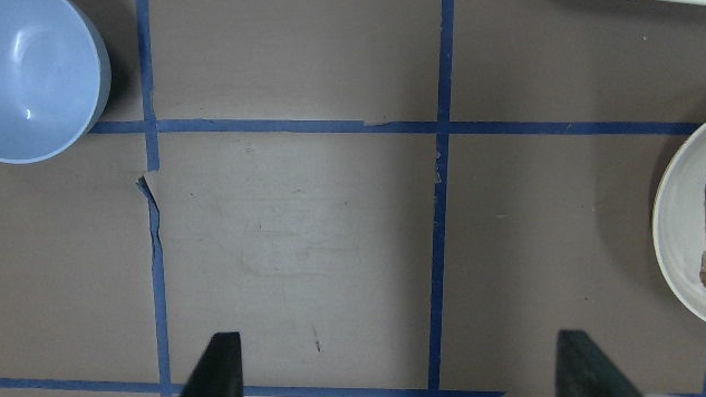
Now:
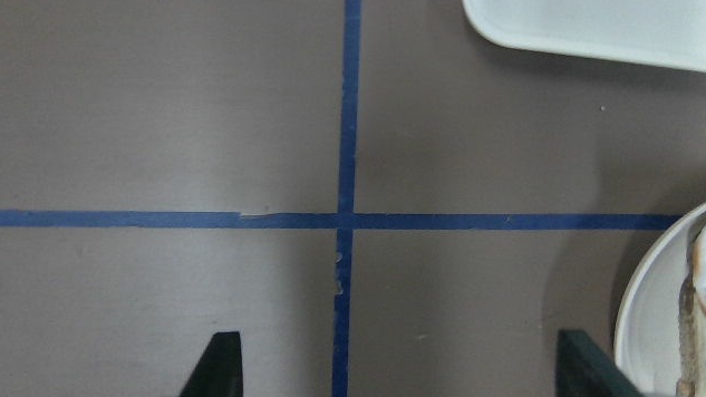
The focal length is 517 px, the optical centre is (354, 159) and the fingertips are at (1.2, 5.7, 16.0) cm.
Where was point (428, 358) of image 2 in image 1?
[506, 233]
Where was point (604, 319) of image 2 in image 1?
[644, 205]
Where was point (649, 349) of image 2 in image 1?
[680, 229]
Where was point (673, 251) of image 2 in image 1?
[699, 151]
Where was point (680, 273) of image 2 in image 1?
out of view
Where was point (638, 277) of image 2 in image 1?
[668, 173]
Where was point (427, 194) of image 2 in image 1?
[506, 107]
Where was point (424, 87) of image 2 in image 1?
[504, 24]
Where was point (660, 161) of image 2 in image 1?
[690, 80]
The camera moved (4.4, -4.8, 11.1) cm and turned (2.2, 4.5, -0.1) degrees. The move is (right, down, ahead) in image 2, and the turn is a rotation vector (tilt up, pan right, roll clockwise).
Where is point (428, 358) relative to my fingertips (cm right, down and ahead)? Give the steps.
Same point in image 1: (506, 233)
Lens distortion: small
With the camera's turn undone = (506, 233) rotated by (-2.2, -4.5, 0.1) degrees = (463, 252)
Shift in y = 252 - 358 = -106 px
Pixels from centre = 252 - 159 = 93 px
Depth = (focal length * move down - pixels from centre * move ahead) / shift = (517 * (-4.8) - 93 * 11.1) / (-106) = (-2481.6 - 1032.3) / (-106) = -3513.9 / (-106) = 33.1 cm
Right of the camera = (x - centre x) * depth / focal length = (428 - 354) * 33.1 / 517 = 4.7 cm
Down from the camera = (y - centre y) * depth / focal length = (358 - 159) * 33.1 / 517 = 12.7 cm
Offset = (right, down, depth) - fingertips = (4.7, 12.7, 33.1) - (1.2, 5.7, 16.0) = (3.5, 7.0, 17.1) cm
Between the fingers? no
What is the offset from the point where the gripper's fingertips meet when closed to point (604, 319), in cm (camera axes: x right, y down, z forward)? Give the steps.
Same point in image 1: (644, 205)
Lens distortion: small
With the camera's turn undone = (644, 205) rotated by (-2.2, -4.5, 0.1) degrees = (594, 223)
Shift in y = 223 - 319 = -96 px
Pixels from centre = 223 - 159 = 64 px
Depth = (focal length * move down - pixels from centre * move ahead) / shift = (517 * (-4.8) - 64 * 11.1) / (-96) = (-2481.6 - 710.4) / (-96) = -3192 / (-96) = 33.2 cm
Right of the camera = (x - centre x) * depth / focal length = (604 - 354) * 33.2 / 517 = 16.1 cm
Down from the camera = (y - centre y) * depth / focal length = (319 - 159) * 33.2 / 517 = 10.3 cm
Offset = (right, down, depth) - fingertips = (16.1, 10.3, 33.2) - (1.2, 5.7, 16.0) = (14.9, 4.6, 17.2) cm
Between the fingers? no
